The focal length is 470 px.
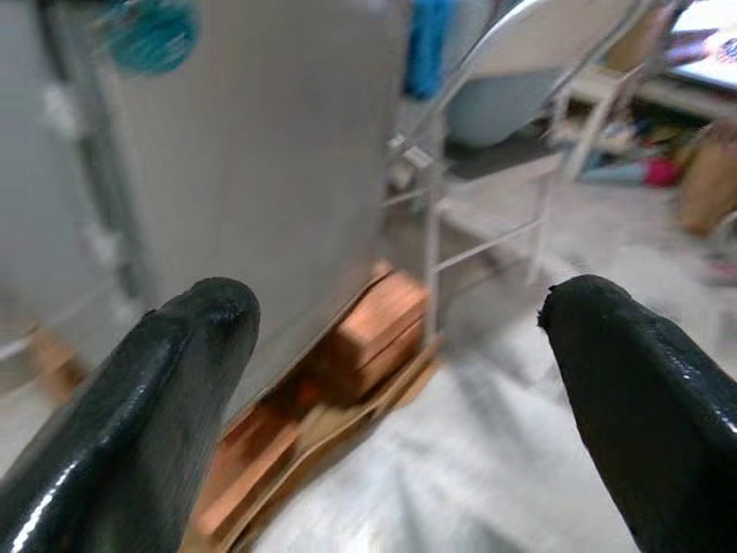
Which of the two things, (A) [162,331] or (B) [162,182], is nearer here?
(A) [162,331]

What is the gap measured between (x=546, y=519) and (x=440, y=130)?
2.364 ft

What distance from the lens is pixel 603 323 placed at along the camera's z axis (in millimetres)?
81

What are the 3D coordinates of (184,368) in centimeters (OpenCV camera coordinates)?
(-2.7, 1.4, 6.8)

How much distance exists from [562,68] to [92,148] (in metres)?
0.873

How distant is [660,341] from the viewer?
0.070m

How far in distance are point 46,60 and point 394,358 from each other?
0.743 meters

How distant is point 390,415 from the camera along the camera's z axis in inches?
36.73

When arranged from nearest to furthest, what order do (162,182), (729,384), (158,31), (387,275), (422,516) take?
1. (729,384)
2. (158,31)
3. (162,182)
4. (422,516)
5. (387,275)

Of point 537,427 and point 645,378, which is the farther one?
point 537,427

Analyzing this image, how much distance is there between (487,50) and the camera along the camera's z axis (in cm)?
72.4

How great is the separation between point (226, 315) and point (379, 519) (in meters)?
0.820

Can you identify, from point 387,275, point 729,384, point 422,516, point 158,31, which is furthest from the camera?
point 387,275

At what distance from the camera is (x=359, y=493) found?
0.816 metres

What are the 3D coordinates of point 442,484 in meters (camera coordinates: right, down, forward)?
(0.136, 0.387, 0.844)

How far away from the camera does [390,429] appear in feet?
2.992

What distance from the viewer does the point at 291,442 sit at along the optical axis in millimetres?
806

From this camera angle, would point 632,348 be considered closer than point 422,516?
Yes

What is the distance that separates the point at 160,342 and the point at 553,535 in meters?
0.928

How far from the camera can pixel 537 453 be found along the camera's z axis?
0.909m

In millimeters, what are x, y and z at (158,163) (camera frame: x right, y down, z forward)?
(-175, -90, 387)

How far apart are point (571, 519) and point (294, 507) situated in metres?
0.492

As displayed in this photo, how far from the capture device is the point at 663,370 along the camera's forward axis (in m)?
0.066
